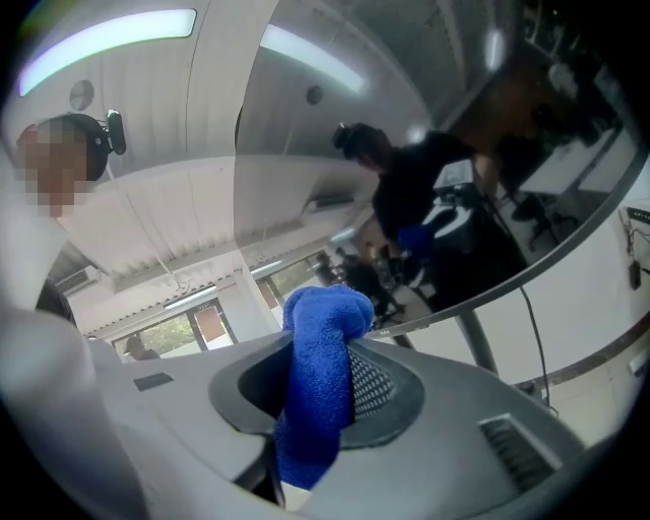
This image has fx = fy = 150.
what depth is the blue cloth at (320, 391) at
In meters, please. 0.073
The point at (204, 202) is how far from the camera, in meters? 2.026
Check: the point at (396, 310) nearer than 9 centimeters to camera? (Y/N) N
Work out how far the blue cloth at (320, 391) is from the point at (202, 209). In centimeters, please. 296.5
